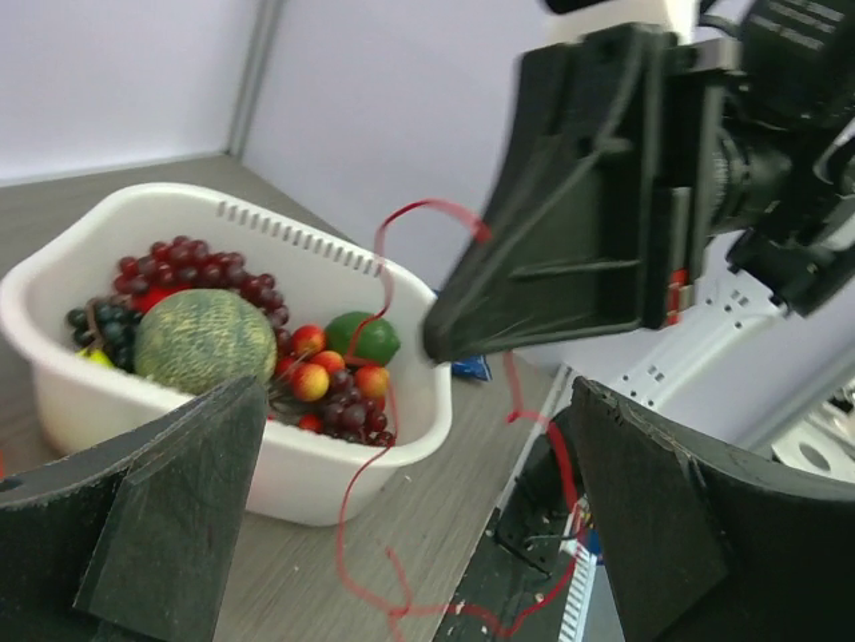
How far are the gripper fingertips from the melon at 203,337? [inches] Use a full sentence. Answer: The distance from the fingertips to the melon at 203,337 is 13.1 in.
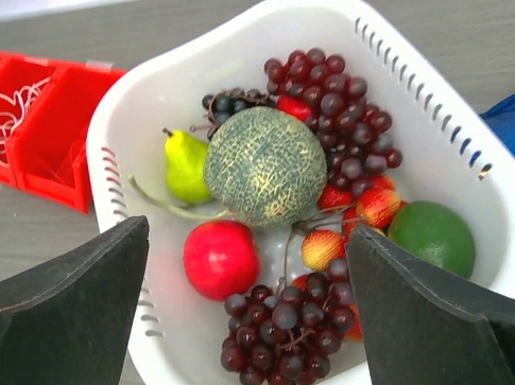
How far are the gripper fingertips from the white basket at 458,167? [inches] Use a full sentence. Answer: The distance from the fingertips to the white basket at 458,167 is 8.3 in.
